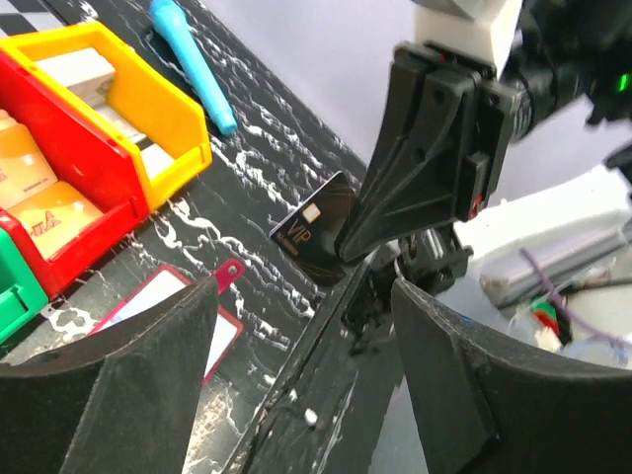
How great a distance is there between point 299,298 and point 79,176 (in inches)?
10.59

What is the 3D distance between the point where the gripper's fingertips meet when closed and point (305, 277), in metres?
0.348

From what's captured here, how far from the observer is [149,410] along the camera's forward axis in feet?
0.278

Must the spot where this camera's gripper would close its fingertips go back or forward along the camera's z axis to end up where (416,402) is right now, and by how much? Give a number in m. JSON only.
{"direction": "back", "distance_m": 0.034}

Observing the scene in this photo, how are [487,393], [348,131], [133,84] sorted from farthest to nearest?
[348,131] → [133,84] → [487,393]

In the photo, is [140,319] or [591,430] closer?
[591,430]

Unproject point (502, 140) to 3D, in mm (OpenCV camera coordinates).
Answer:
(105, -54, 209)

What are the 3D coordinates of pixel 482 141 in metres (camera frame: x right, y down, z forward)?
(0.098, -0.056, 0.218)

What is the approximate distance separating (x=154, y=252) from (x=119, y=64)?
0.209 meters

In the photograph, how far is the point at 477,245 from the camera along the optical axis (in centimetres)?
45.7

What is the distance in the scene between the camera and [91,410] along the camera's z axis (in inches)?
2.44

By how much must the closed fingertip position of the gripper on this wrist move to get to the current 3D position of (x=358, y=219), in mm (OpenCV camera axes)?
(33, -31, 91)

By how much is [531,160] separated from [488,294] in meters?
0.280

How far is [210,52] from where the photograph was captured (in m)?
0.641

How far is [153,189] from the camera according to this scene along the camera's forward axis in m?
0.371

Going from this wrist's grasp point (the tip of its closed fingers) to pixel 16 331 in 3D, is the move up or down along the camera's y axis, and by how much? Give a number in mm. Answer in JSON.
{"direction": "down", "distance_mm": 51}

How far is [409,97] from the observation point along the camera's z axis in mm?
211

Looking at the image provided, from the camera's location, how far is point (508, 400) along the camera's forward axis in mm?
63

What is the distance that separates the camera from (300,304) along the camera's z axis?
47.1 cm

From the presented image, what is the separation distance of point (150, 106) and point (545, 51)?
0.382 metres

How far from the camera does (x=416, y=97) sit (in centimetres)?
21.2

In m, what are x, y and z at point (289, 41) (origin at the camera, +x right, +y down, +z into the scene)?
(-0.035, -0.367, 0.711)

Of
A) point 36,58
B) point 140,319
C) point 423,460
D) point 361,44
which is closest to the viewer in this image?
point 140,319

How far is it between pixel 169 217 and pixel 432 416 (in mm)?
379

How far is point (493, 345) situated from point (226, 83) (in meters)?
0.629

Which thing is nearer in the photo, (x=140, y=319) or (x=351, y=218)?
(x=140, y=319)

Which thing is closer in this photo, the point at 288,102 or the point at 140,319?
the point at 140,319
